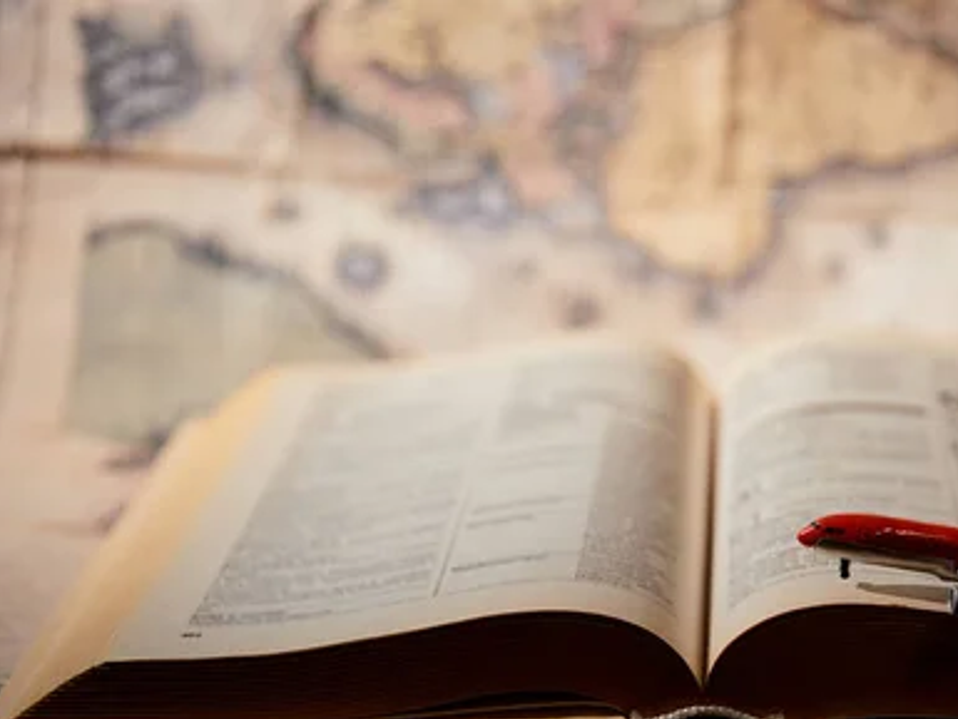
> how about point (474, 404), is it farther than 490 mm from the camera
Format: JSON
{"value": true}
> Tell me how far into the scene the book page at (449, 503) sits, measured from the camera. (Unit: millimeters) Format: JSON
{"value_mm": 708}
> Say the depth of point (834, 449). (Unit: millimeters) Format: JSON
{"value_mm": 721}
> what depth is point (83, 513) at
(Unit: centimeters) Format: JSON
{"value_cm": 78.7}
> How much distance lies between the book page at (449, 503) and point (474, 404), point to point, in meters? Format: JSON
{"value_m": 0.069}
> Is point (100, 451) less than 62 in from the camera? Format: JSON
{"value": true}
